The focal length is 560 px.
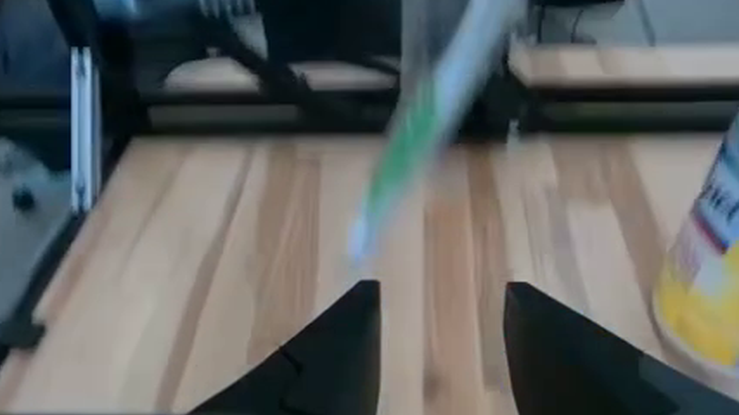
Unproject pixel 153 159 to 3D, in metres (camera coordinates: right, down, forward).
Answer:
(-0.230, -0.051, 0.606)

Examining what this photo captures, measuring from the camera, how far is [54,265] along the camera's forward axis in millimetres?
506

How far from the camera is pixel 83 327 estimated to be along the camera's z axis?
0.457 metres

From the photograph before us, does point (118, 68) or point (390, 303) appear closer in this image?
point (390, 303)

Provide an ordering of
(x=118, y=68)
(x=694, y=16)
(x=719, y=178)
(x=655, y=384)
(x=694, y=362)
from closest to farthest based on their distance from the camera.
(x=655, y=384)
(x=719, y=178)
(x=694, y=362)
(x=118, y=68)
(x=694, y=16)

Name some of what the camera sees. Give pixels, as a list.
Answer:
- held toothbrush (433, 87)

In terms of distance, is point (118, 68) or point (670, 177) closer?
point (670, 177)

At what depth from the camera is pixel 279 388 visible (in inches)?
2.58

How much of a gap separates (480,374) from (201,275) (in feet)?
0.812

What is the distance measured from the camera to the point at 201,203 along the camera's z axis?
0.553m

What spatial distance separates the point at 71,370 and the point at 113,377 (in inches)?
1.35

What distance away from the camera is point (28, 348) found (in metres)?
0.442

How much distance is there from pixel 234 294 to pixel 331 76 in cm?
30.0

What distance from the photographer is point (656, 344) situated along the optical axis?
41.1cm

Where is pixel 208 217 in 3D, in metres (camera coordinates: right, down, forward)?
(-0.152, 0.009, 0.538)

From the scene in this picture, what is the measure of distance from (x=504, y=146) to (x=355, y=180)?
0.161 metres

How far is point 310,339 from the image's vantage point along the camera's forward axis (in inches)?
3.13

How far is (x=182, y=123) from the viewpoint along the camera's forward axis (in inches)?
24.59
